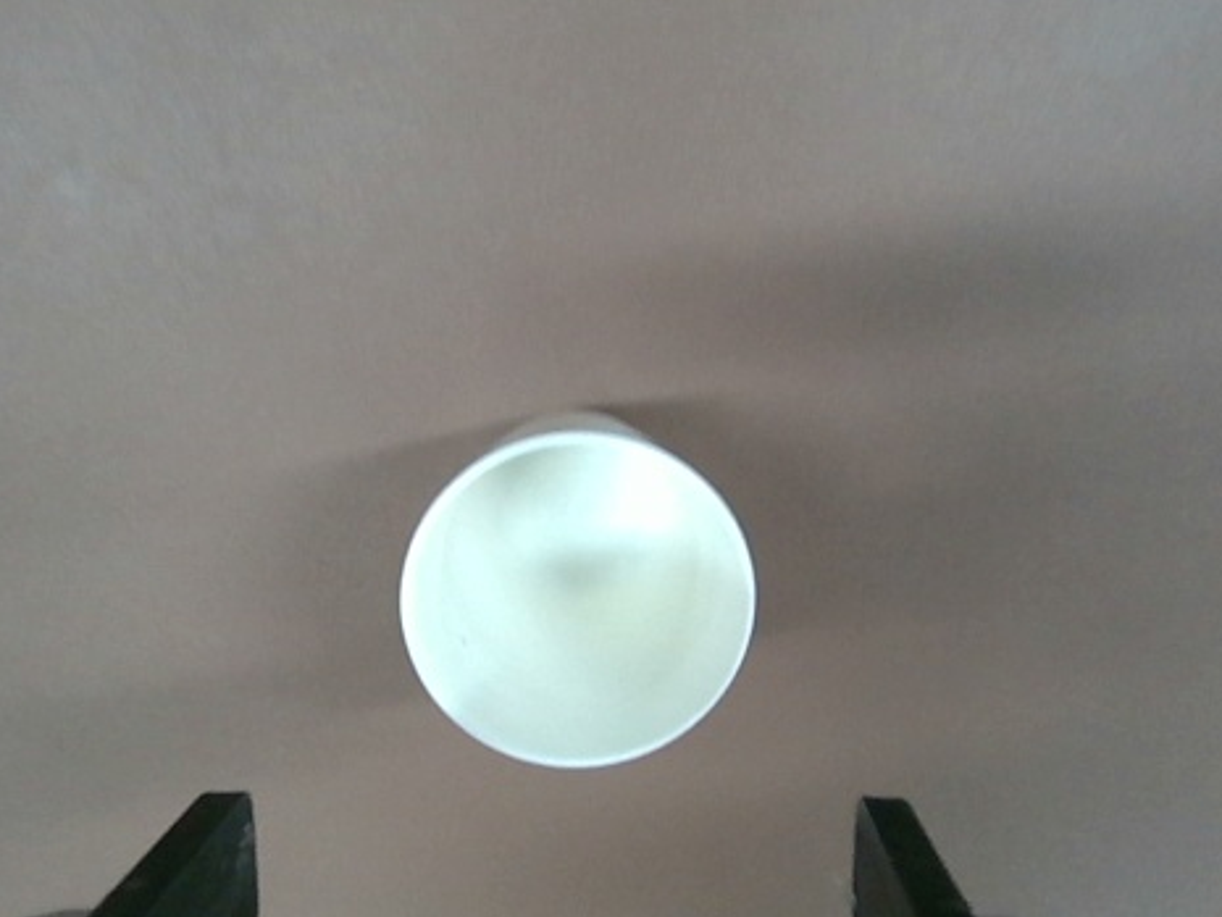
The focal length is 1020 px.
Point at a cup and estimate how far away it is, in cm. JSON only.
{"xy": [582, 592], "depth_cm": 30.7}
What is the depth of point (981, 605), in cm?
32.0
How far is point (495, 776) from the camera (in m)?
0.320
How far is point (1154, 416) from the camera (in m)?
0.310
